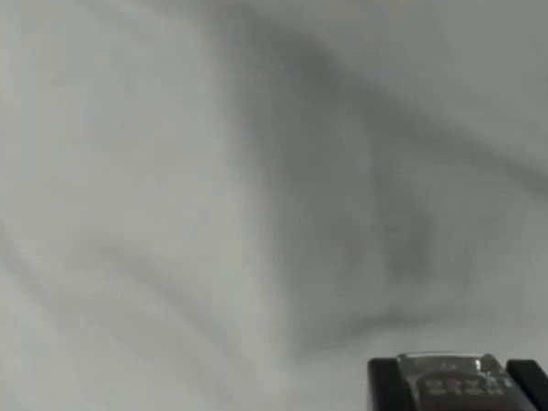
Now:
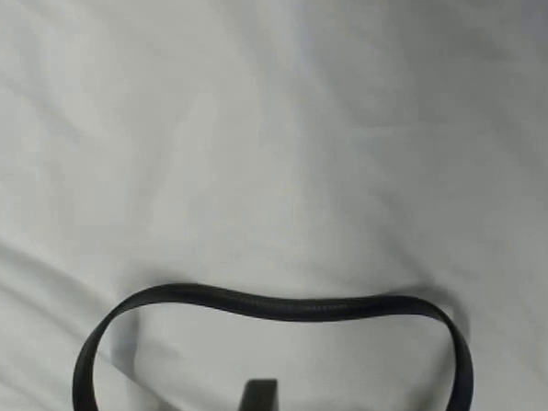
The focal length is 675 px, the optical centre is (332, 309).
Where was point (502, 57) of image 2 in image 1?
out of view
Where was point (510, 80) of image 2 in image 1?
out of view
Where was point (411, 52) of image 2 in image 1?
out of view
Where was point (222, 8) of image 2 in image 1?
out of view
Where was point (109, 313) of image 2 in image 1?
out of view
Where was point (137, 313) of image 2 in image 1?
out of view
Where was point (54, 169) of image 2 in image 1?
out of view
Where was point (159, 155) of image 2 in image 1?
out of view
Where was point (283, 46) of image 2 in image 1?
out of view
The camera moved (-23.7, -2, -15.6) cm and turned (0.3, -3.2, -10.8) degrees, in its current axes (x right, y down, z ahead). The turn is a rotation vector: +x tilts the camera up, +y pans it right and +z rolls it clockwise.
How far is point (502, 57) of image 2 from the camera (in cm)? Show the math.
Same point in image 1: out of view, so can't triangulate
Depth: about 35.8 cm
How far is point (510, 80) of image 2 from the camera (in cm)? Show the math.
Same point in image 1: out of view, so can't triangulate
Depth: about 36.2 cm
